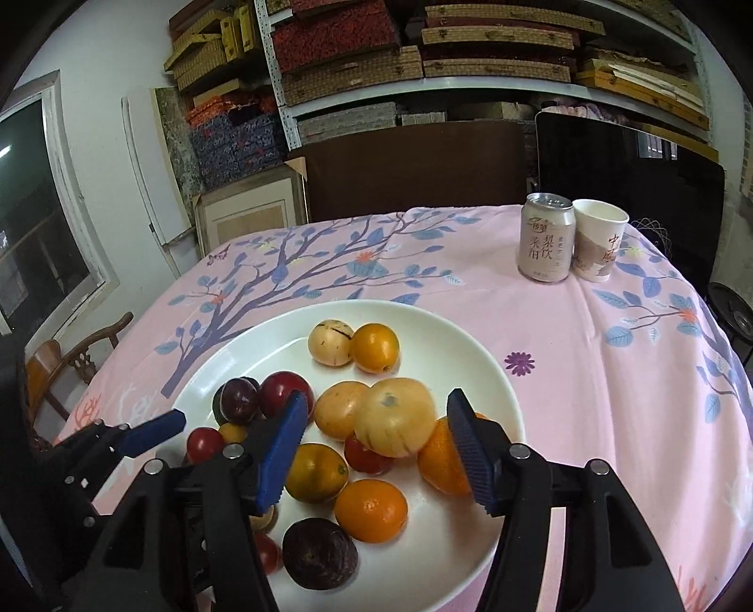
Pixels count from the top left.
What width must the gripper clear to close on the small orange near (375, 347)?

36 millimeters

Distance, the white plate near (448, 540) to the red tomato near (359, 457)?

69 millimeters

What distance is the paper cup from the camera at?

224 millimeters

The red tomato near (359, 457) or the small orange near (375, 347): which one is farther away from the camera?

the small orange

